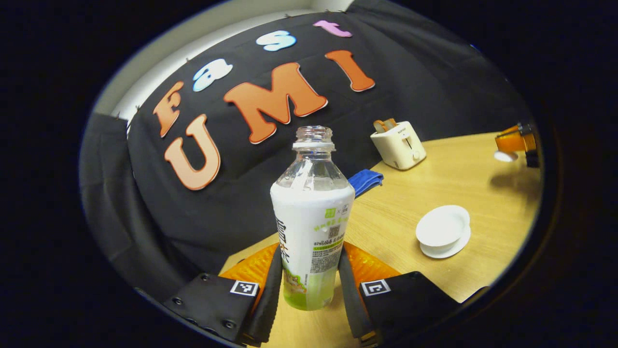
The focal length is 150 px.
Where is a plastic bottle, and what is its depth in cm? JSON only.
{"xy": [312, 191], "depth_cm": 9.4}
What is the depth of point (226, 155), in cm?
61.5
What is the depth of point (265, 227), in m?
0.705
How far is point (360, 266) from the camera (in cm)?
9.8
